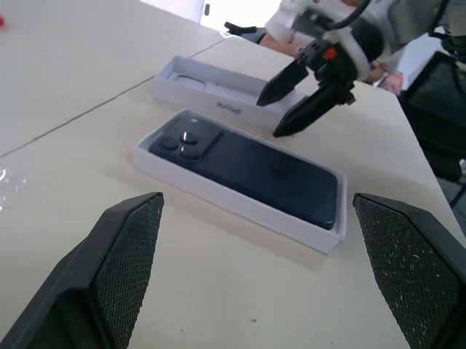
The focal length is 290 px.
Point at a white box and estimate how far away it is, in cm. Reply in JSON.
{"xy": [324, 240], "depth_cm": 20.9}
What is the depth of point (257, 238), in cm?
21.6
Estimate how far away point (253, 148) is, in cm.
25.8
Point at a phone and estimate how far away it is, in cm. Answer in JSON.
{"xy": [275, 178], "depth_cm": 23.2}
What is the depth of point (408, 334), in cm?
7.2
